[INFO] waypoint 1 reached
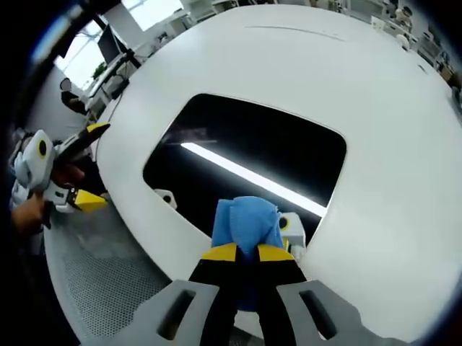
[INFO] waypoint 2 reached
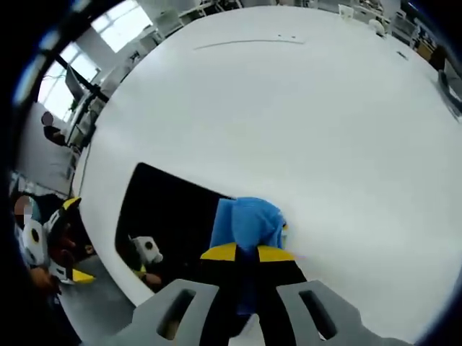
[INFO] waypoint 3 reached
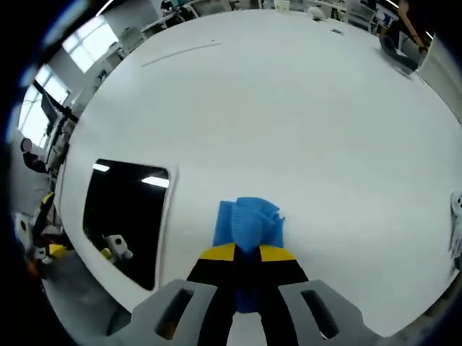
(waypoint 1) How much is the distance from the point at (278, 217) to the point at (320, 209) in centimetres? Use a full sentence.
The direct distance between the point at (278, 217) and the point at (320, 209) works out to 4 centimetres.
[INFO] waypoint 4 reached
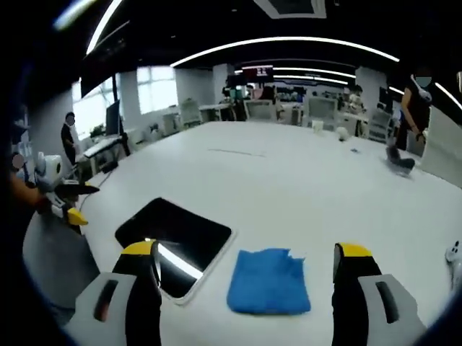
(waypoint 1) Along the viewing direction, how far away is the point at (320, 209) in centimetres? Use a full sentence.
The point at (320, 209) sits 12 centimetres from the camera.
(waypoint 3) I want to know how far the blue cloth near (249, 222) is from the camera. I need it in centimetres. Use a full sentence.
The picture puts the blue cloth near (249, 222) at a depth of 11 centimetres.
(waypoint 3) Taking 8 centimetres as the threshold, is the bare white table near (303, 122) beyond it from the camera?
Yes
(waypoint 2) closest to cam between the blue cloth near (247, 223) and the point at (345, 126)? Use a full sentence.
From the camera's viewpoint, the closer of the blue cloth near (247, 223) and the point at (345, 126) is the blue cloth near (247, 223).
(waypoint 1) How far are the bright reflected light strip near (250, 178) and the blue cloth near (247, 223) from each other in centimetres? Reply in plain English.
Straight-line distance, the bright reflected light strip near (250, 178) to the blue cloth near (247, 223): 5 centimetres.
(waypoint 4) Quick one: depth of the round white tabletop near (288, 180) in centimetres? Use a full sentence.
From where the picture was taken, the round white tabletop near (288, 180) is about 39 centimetres away.
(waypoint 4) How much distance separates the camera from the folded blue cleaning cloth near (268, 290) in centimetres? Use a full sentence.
The distance between the lens and the folded blue cleaning cloth near (268, 290) is 14 centimetres.
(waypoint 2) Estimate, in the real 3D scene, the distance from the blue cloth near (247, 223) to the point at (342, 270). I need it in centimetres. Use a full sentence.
The Euclidean distance from the blue cloth near (247, 223) to the point at (342, 270) measures 11 centimetres.
